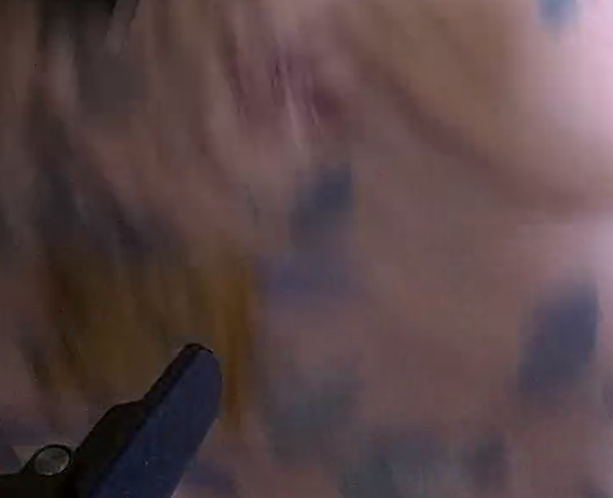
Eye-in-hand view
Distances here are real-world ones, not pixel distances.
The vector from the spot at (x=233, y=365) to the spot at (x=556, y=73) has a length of 21.4 centimetres.
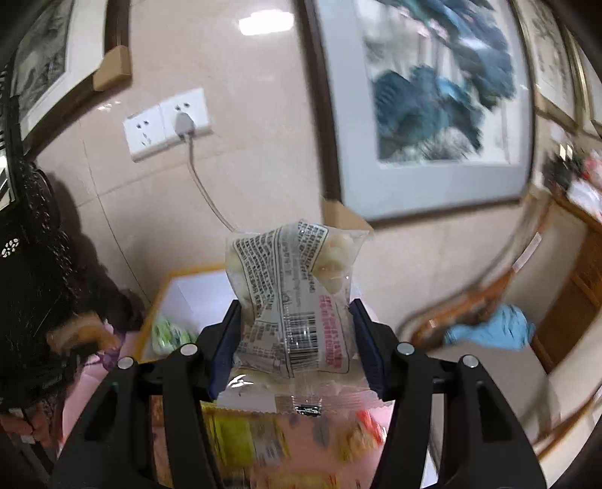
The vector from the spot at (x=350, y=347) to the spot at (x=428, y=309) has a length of 74.0 centimetres.
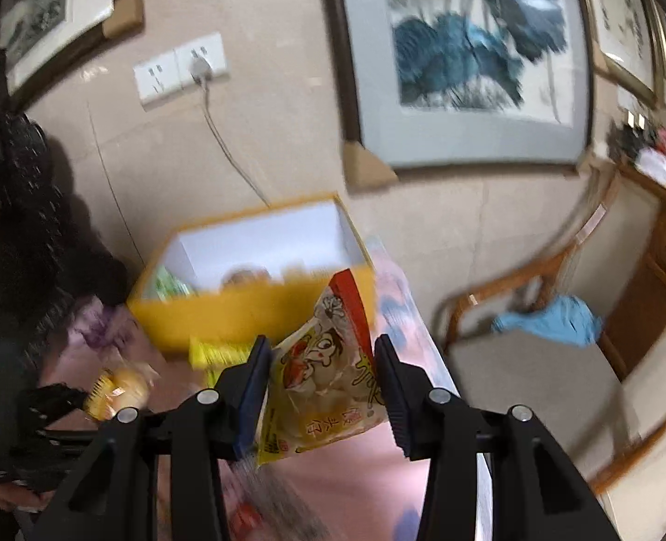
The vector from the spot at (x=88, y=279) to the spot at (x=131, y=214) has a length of 18.1 centimetres.
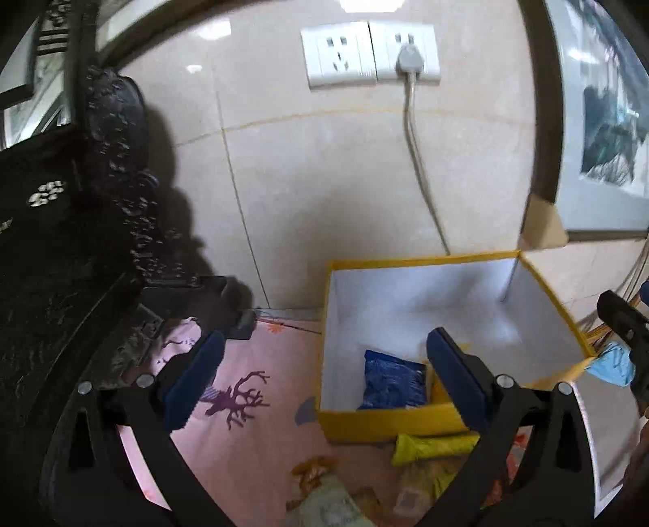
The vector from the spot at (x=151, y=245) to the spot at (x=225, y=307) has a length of 15.6 centimetres.
